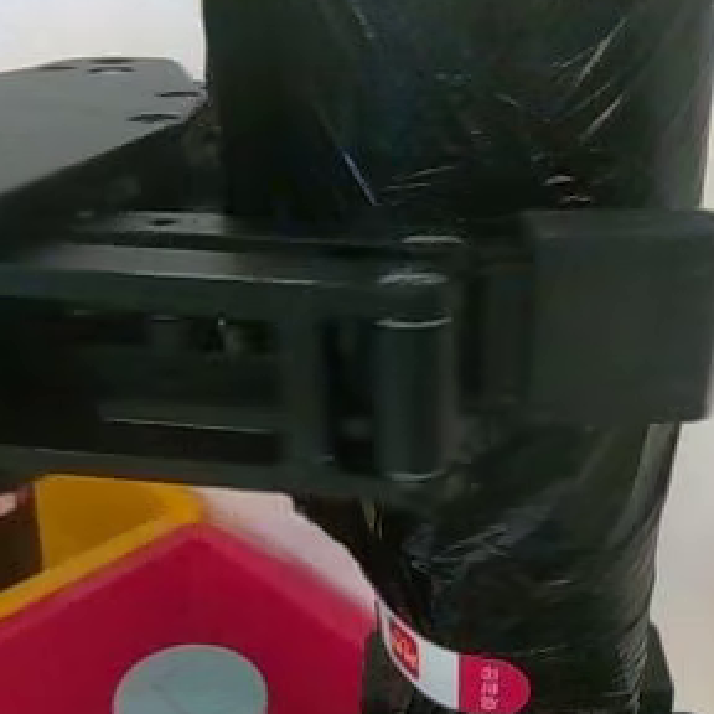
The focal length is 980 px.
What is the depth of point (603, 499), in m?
0.11
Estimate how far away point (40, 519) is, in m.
0.47
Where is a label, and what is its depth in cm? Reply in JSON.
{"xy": [477, 680], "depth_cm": 13.1}
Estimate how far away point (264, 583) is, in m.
0.40
